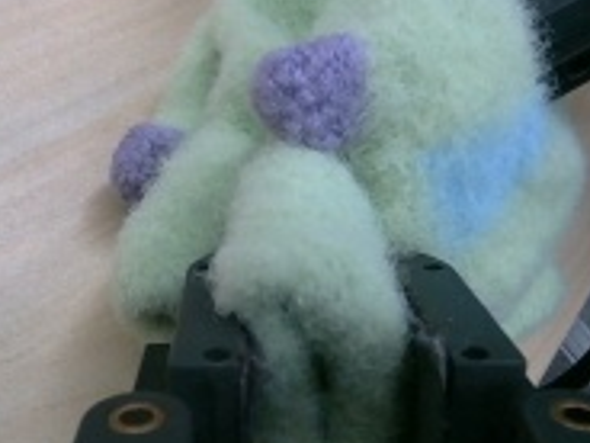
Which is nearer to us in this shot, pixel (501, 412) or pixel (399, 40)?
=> pixel (501, 412)
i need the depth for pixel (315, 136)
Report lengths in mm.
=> 90 mm
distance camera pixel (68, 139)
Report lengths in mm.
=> 133 mm
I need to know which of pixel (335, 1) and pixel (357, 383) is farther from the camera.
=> pixel (335, 1)
